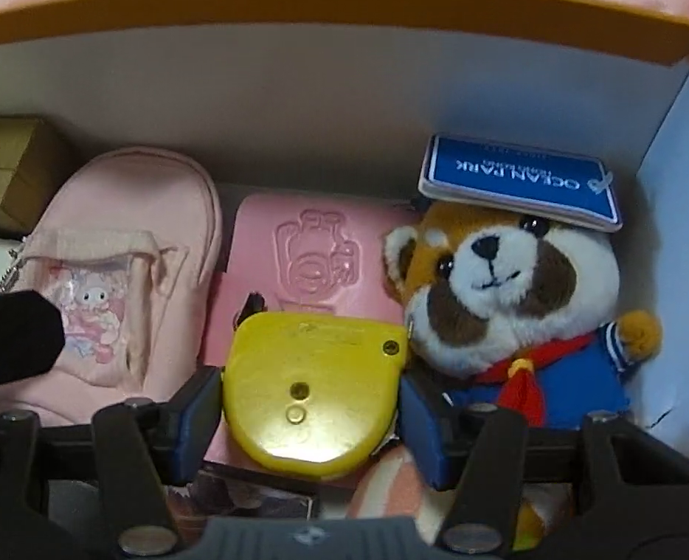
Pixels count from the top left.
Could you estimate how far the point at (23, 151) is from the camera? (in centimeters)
I'd estimate 18.6 centimeters.
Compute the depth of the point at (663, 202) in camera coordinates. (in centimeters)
Its depth is about 14.0 centimeters.
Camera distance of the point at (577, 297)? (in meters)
About 0.137 meters from the camera.
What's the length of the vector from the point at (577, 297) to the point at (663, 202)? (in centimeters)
approx 4.1 centimeters
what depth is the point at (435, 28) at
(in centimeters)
About 12.8 centimeters.
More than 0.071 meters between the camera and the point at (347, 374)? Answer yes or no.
Yes
